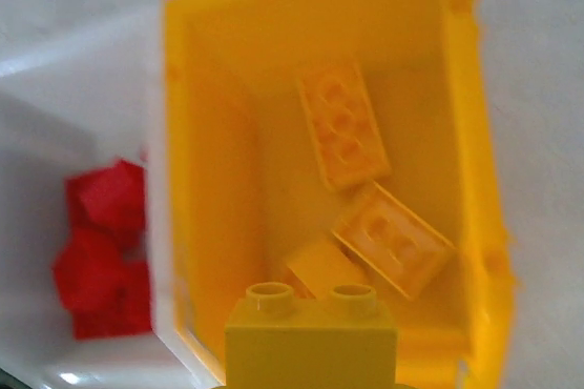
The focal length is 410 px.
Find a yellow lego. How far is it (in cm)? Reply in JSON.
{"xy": [332, 88], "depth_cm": 20.5}
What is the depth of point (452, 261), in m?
0.19
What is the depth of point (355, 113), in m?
0.20
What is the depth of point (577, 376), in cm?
18.9
